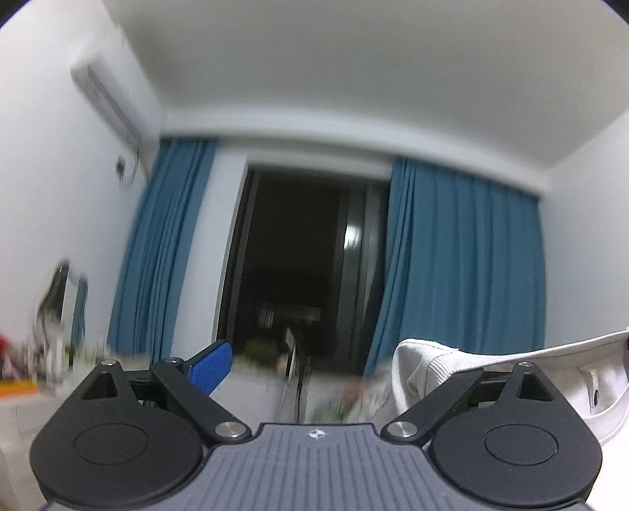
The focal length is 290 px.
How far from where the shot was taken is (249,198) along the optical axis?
2047 millimetres

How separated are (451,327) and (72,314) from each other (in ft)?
7.853

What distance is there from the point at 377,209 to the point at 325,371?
1198 millimetres

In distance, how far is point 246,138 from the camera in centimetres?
200.2

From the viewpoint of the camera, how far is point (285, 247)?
2.024 meters

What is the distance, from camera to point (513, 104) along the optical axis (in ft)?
4.542

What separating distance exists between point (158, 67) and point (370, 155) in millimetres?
1737

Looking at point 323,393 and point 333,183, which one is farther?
point 333,183

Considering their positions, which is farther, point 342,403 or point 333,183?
point 333,183

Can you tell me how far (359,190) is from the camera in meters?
2.100

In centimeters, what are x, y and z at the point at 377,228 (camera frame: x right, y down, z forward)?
(43.5, -32.3, 204.4)

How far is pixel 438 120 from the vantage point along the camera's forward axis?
1.776m

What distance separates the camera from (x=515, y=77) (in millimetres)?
1172

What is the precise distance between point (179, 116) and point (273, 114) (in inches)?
30.23

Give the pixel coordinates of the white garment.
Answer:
(433, 366)

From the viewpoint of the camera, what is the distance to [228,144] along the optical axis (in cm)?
201.8

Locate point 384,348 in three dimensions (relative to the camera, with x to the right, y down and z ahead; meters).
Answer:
(0.412, 0.456, 1.724)
